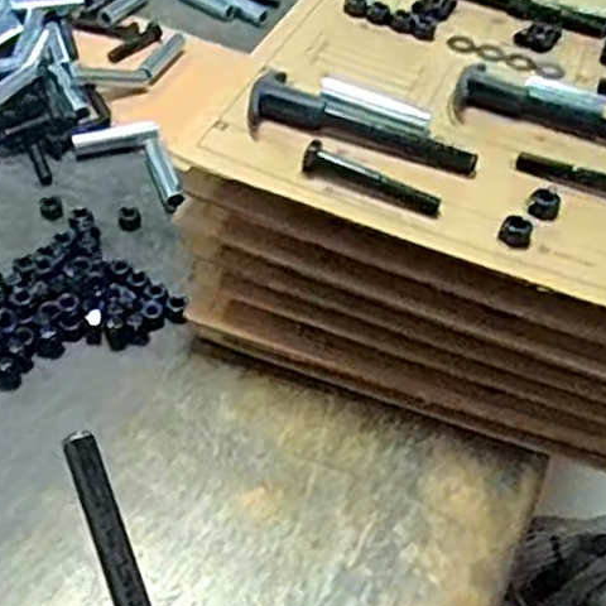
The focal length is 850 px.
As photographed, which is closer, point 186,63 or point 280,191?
point 280,191

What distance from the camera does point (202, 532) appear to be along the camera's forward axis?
0.443m

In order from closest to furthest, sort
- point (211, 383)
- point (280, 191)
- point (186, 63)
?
1. point (280, 191)
2. point (211, 383)
3. point (186, 63)

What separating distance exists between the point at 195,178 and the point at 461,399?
0.196 meters

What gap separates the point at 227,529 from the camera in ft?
1.463

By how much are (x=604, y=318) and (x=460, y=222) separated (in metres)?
0.086

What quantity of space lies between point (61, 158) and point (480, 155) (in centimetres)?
32.6

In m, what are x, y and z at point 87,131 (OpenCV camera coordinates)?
(-0.169, -0.134, 0.667)

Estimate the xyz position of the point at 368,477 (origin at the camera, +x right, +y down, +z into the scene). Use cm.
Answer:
(3.6, 9.9, 48.0)

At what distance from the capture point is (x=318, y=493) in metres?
0.467

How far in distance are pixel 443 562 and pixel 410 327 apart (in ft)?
0.418

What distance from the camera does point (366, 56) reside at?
22.09 inches

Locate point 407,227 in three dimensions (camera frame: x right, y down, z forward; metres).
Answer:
(0.053, -0.038, 0.444)

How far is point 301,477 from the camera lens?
47.3 cm

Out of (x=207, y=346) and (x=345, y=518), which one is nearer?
(x=345, y=518)

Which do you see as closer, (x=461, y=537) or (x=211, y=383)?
(x=461, y=537)

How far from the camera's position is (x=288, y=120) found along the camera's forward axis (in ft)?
1.598

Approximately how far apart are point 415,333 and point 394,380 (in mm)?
36

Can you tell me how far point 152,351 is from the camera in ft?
1.732

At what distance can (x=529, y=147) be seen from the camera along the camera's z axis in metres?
0.505

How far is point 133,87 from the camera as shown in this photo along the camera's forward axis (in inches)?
28.52

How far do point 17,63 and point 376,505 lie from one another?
0.476 m

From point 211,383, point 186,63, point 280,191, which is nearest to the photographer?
point 280,191
